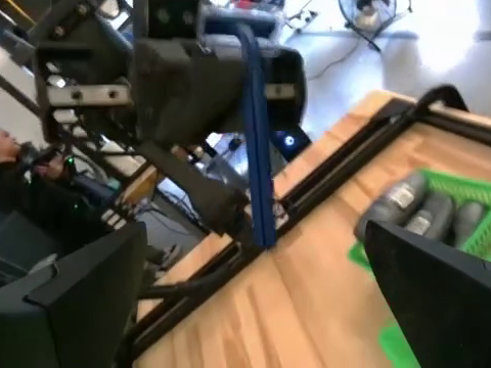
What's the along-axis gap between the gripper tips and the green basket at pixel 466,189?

251 mm

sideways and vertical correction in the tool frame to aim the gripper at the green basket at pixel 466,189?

Right 254 mm, then down 84 mm

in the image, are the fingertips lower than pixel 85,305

No

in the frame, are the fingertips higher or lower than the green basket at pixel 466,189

Lower

